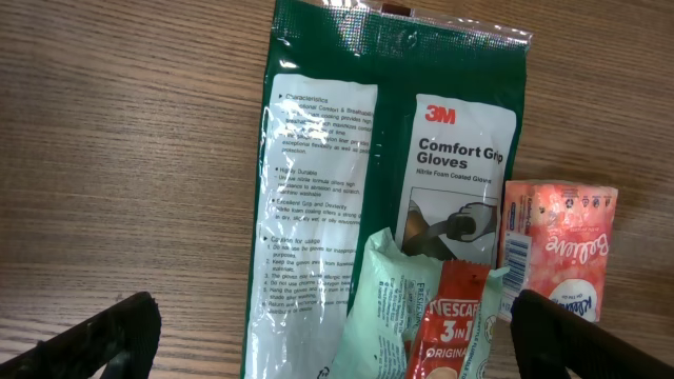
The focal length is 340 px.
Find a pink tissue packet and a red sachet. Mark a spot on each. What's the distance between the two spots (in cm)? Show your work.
Pink tissue packet: at (558, 214), depth ≈ 16.4 cm
Red sachet: at (445, 327), depth ≈ 13.1 cm
Gap across the image ≈ 7.7 cm
Depth gap = 16.4 - 13.1 = 3.3 cm
Straight-line distance = √(gap across the image² + depth gap²) = √(7.7² + 3.3²) = 8.4 cm
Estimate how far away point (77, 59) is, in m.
0.160
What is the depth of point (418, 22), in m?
0.177
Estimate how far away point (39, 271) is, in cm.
16.5
